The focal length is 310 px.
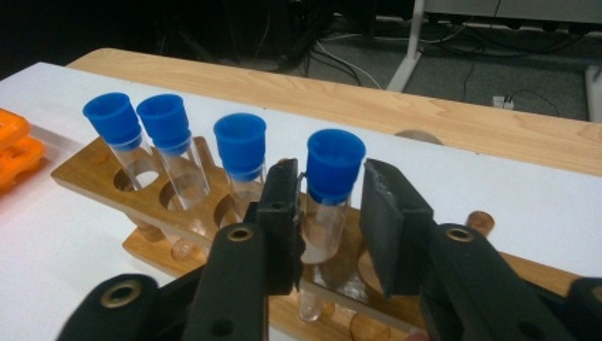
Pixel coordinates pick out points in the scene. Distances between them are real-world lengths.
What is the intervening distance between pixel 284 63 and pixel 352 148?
1.652 meters

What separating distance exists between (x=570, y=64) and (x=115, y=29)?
2.026 meters

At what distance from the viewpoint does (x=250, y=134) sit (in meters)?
0.098

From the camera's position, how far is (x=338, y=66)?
5.388 ft

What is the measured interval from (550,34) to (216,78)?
192.7 centimetres

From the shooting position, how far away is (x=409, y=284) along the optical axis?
0.240ft

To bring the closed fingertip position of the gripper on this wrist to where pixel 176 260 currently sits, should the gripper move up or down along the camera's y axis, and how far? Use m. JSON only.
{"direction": "down", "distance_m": 0.050}

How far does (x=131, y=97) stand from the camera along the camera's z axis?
0.367m

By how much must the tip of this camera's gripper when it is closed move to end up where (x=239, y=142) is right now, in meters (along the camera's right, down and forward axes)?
(-0.027, -0.015, -0.019)

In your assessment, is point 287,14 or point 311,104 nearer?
point 311,104

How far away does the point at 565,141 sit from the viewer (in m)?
0.276

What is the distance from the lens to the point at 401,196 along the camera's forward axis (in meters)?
0.073

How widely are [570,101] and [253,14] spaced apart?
1.379 meters

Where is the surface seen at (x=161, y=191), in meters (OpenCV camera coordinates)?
(-0.062, 0.009, 0.137)

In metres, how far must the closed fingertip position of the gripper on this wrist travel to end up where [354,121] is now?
0.226

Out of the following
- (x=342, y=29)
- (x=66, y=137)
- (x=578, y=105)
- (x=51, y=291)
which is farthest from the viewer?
(x=342, y=29)

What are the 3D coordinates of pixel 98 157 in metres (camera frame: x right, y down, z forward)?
(-0.104, -0.007, 0.158)

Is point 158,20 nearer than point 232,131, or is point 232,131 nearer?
point 232,131

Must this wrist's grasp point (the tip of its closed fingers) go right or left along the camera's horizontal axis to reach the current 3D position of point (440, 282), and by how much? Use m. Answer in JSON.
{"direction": "right", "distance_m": 0.020}

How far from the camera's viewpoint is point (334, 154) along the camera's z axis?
77 millimetres

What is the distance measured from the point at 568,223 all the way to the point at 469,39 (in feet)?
5.976

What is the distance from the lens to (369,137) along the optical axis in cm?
27.7

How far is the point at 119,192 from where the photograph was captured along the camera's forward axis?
0.139 meters

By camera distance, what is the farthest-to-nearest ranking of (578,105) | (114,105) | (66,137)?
1. (578,105)
2. (66,137)
3. (114,105)

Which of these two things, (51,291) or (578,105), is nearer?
(51,291)

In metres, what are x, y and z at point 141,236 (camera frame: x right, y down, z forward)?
(-0.107, 0.045, 0.208)

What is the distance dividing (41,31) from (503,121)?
1349 mm
